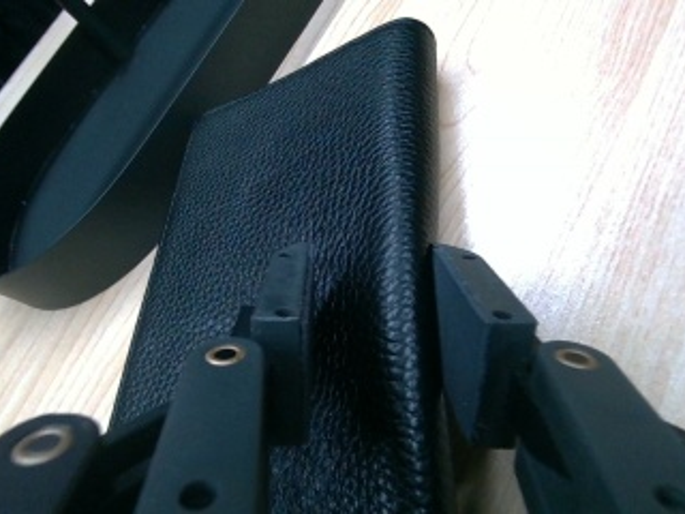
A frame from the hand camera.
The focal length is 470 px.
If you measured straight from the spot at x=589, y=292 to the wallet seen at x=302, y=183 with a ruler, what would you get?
73 mm

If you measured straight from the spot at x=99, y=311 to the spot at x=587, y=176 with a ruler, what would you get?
179 mm

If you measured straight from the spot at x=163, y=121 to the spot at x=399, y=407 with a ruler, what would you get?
137 mm

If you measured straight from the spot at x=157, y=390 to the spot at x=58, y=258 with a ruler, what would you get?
89 mm

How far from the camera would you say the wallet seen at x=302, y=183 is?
124 mm

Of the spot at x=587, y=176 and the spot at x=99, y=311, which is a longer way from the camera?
The spot at x=99, y=311

